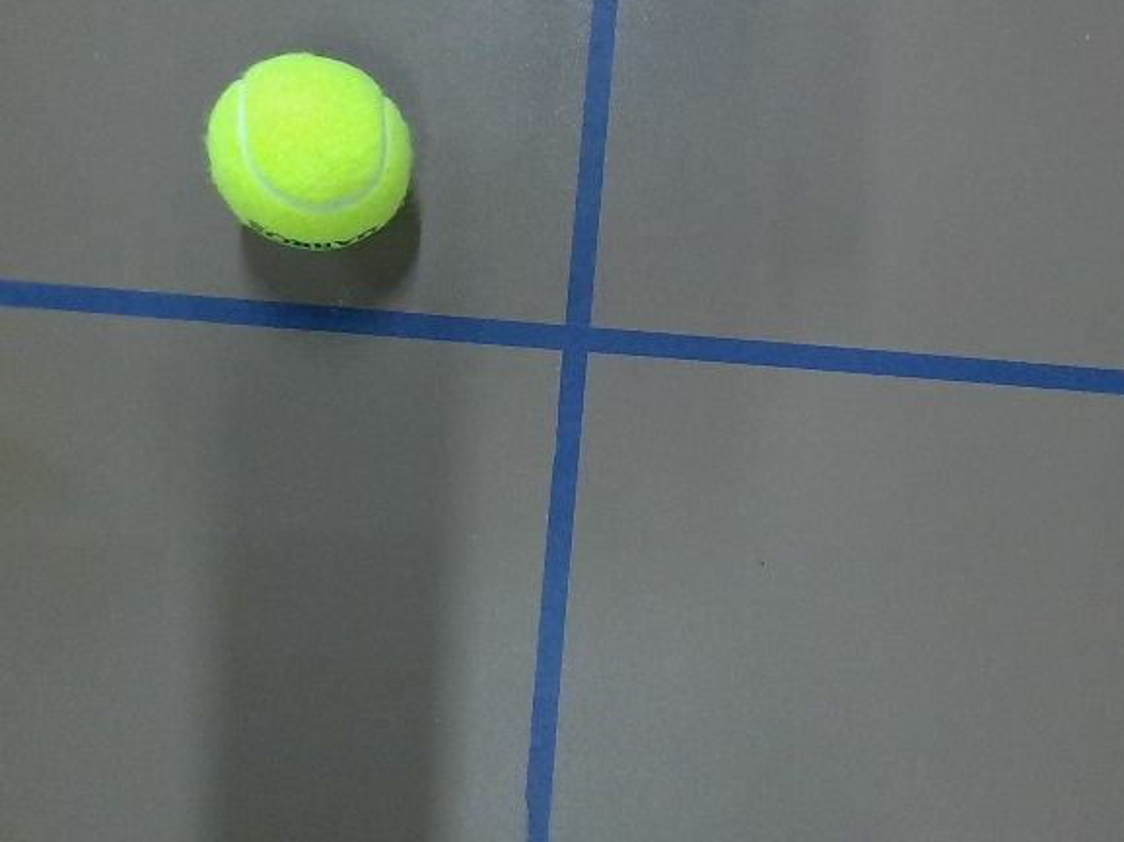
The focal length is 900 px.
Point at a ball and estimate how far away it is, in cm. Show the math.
Pixel: (308, 146)
Edges: (237, 217), (379, 90)
Span in pixels = √((379 − 237)² + (217 − 90)²) = 191 px
Physical span ≈ 6.5 cm
Distance from the camera = focal length × physical span ÷ span in pixels = 900 × 6.5 ÷ 191 = 30.6 cm
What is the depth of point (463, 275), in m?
0.358
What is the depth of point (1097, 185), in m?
0.375
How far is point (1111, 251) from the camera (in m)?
0.374
